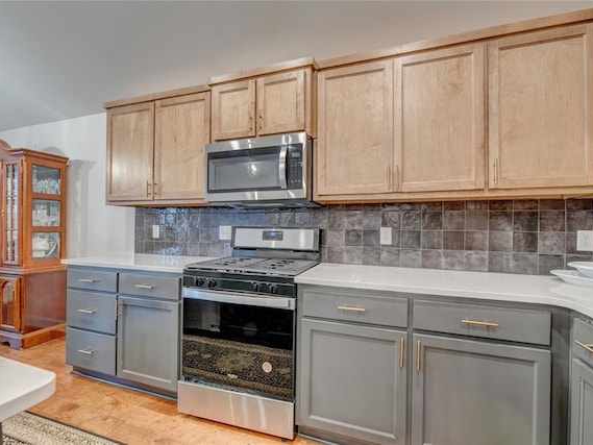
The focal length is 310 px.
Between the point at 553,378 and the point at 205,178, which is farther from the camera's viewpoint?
the point at 205,178

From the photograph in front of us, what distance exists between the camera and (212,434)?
182 cm

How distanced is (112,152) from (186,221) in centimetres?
83

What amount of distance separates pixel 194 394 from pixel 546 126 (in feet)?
8.13

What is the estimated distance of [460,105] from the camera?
1737 millimetres

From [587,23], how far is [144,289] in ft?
9.48

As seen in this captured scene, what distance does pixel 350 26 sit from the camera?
6.75 feet

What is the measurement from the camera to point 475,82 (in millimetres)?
1701

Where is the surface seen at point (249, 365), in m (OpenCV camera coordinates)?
(-0.27, 0.83, 1.84)

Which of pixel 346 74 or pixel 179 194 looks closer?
pixel 346 74

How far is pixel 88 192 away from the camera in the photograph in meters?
3.39

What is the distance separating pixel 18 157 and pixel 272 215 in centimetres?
266

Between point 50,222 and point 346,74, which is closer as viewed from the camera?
point 346,74

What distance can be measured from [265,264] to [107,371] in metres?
1.41

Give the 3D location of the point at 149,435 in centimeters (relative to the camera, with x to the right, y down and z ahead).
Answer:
(-84, 121, 179)

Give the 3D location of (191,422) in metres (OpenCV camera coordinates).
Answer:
(-0.64, 1.23, 1.93)

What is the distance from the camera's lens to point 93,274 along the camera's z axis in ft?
7.64

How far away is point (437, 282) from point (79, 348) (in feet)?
8.40

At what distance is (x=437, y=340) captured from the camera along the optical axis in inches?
58.2

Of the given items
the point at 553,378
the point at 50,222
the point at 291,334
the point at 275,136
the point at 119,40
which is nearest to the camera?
the point at 553,378

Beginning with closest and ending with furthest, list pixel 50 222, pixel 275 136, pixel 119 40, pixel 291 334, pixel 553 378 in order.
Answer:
pixel 553 378 → pixel 291 334 → pixel 275 136 → pixel 119 40 → pixel 50 222

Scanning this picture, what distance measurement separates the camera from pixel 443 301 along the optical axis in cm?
147

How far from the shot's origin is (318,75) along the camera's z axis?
204 cm
